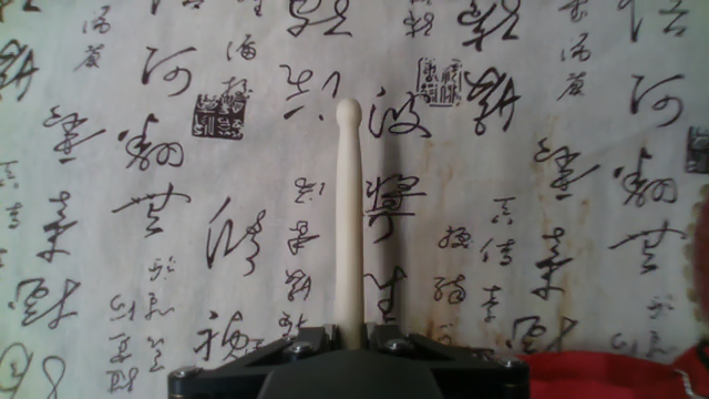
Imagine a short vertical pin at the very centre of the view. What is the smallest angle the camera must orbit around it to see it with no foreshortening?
about 87 degrees
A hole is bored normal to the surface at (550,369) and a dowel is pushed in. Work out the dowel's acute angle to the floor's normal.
about 17 degrees
